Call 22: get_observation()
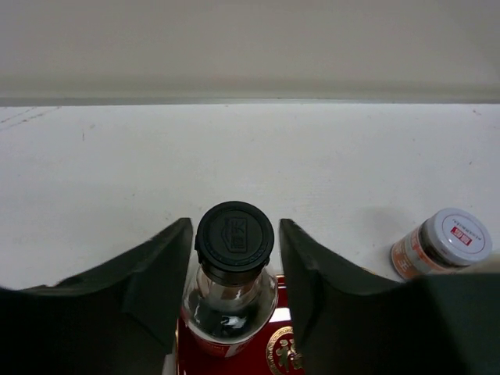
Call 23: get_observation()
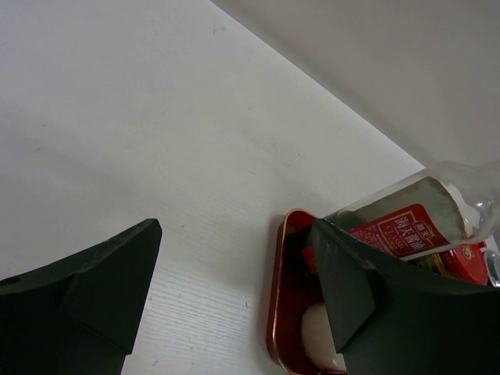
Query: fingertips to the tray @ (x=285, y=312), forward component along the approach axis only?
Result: Approximately 0.015 m.
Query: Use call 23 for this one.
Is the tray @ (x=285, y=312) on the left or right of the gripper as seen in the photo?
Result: Right.
